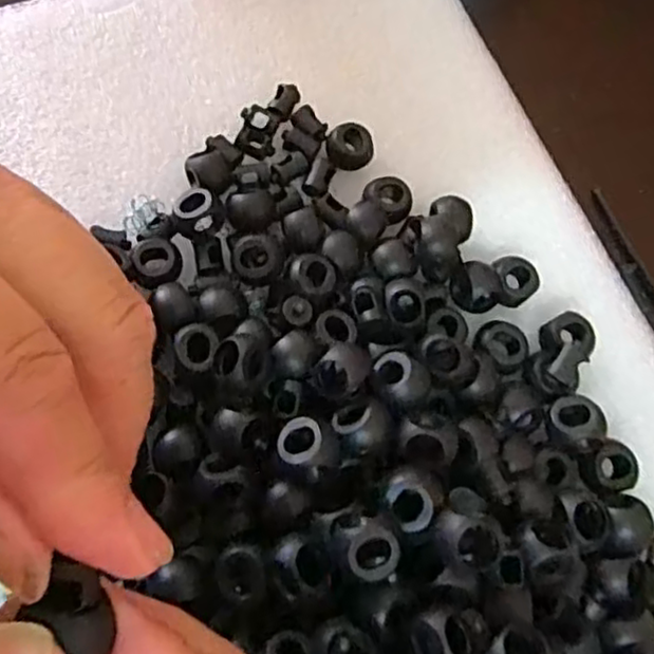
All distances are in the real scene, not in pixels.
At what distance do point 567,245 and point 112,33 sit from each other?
0.195m

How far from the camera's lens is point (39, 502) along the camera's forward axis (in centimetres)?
12.2

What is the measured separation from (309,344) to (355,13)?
149 mm

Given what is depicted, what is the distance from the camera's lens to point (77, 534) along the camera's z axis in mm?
126

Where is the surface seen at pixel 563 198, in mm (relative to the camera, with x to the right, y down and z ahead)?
(90, -51, 280)

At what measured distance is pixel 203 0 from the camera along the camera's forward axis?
0.279 m

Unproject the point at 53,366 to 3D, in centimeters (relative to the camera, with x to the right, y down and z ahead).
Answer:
(-4.5, 0.6, 11.9)

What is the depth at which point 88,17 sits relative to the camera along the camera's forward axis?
0.270 metres

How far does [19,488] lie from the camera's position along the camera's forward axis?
121 millimetres

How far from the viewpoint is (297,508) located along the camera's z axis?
0.218m

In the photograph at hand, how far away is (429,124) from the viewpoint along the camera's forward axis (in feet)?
0.930

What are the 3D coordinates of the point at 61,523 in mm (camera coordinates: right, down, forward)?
(-44, 31, 125)

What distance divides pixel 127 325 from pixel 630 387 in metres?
0.198

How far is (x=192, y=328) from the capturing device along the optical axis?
22.9 centimetres

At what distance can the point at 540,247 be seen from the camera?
27.6 centimetres
